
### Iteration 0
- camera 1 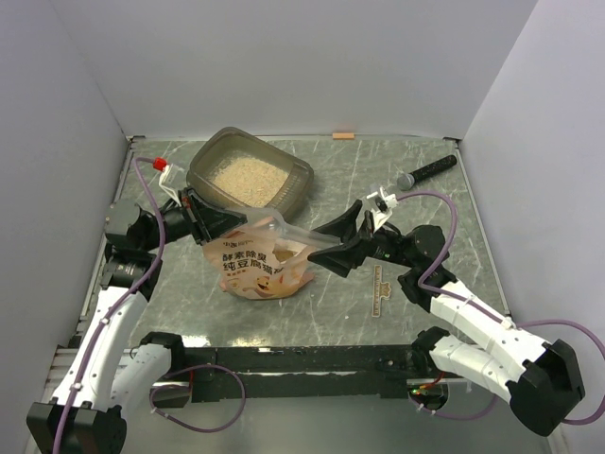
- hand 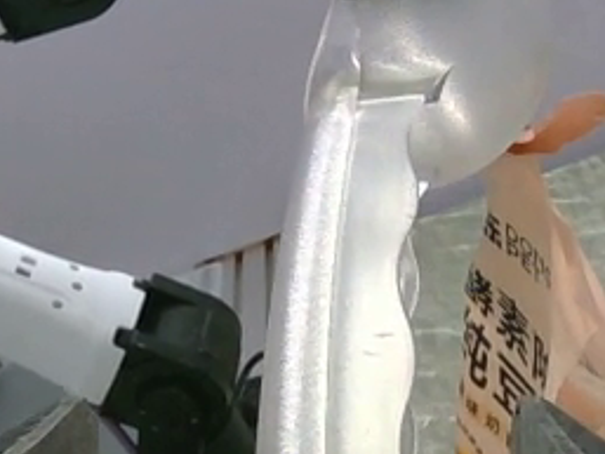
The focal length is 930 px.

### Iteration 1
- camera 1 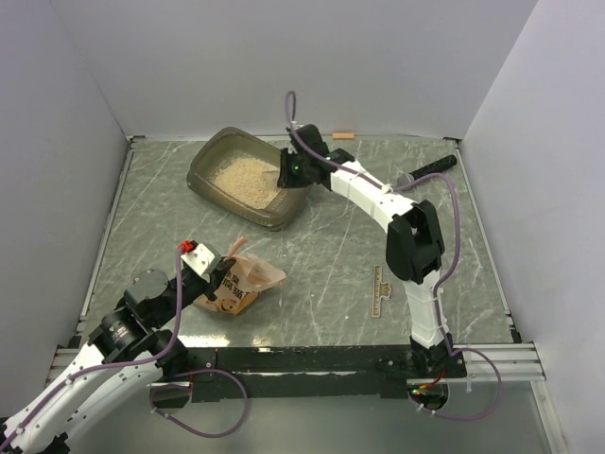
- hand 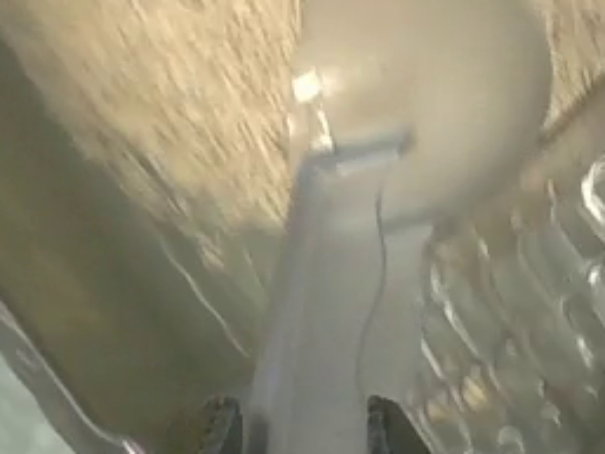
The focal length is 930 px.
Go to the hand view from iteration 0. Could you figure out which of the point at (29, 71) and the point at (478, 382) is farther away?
the point at (29, 71)
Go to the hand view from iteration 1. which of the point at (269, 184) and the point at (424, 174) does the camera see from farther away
the point at (269, 184)
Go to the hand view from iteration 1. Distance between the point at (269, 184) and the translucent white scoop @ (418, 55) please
11.8 cm
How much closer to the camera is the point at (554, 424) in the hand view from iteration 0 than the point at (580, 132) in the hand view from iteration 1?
6.7 cm
